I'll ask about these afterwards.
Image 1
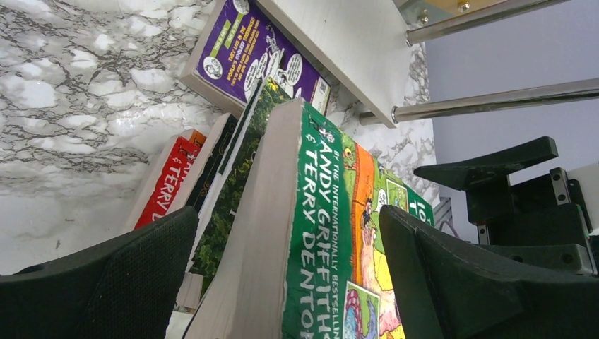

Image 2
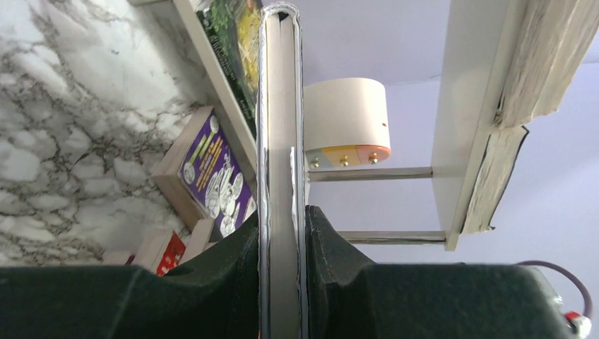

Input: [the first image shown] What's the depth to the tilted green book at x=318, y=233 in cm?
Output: 14.4 centimeters
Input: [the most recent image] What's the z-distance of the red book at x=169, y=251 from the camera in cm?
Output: 24.1 centimeters
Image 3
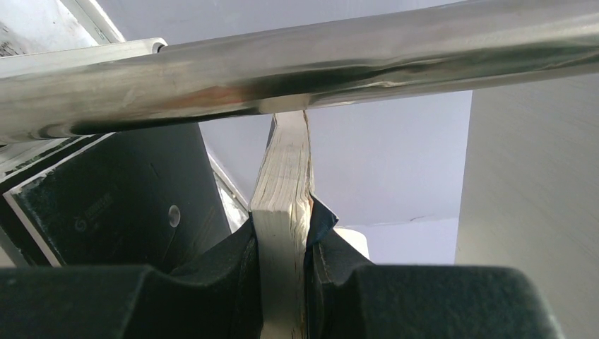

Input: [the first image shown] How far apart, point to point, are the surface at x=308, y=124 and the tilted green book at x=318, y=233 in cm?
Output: 5.5 centimeters
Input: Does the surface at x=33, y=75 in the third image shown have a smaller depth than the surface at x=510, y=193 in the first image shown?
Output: Yep
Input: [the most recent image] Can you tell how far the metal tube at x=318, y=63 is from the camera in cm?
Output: 9.6 centimeters
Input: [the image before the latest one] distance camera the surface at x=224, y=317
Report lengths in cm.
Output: 6.5 centimeters
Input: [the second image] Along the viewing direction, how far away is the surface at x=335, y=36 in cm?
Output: 73.7 centimeters
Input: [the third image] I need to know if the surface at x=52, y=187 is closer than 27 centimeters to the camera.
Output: Yep
